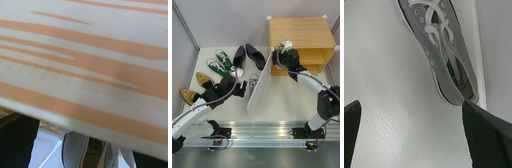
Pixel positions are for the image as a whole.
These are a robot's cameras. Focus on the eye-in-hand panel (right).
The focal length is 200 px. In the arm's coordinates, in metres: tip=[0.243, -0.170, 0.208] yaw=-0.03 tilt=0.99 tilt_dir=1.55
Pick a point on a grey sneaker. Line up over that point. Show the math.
Grey sneaker: at (442, 53)
Spot straight below the gripper: (414, 102)
Gap right in the image ≈ 0.041 m
Gap up in the image ≈ 0.068 m
Image right, in the arm's axes = (cos(yaw), sin(yaw)) = (cos(-0.03), sin(-0.03)) = (1.000, -0.030)
Image up, in the arm's axes = (-sin(yaw), cos(yaw)) = (0.030, 1.000)
Move = gap right * image right + gap up * image up = 0.041 * (1.000, -0.030) + 0.068 * (0.030, 1.000) = (0.043, 0.067) m
New position = tip + move = (0.243, -0.170) + (0.043, 0.067) = (0.286, -0.103) m
Distance to move = sqrt(0.043^2 + 0.067^2) = 0.080 m
Lined up already (within 0.02 m)? 0.080 >= 0.02, so no
